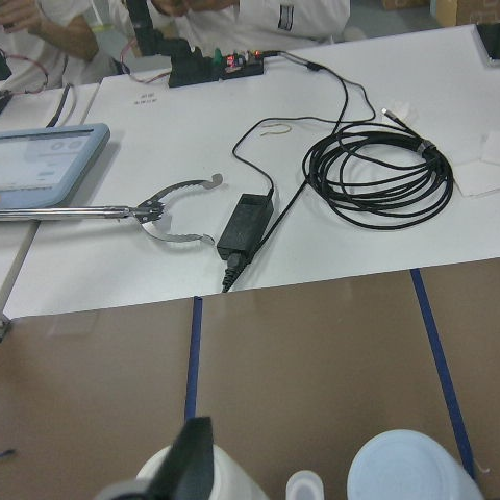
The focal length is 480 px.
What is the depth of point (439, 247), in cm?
63.5
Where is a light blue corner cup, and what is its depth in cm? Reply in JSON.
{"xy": [401, 464], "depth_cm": 26.7}
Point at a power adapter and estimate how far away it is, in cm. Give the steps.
Pixel: (240, 240)
Edge pixels: (223, 232), (256, 249)
Size in pixels = √((256 - 223)² + (249 - 232)²) = 37 px
True size ≈ 5.2 cm
Distance = focal length × true size / size in pixels = 480 × 5.2 / 37 = 67.5 cm
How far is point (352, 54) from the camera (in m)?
0.992
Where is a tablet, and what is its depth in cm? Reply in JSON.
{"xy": [35, 167], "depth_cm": 80.5}
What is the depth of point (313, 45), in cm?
120.7
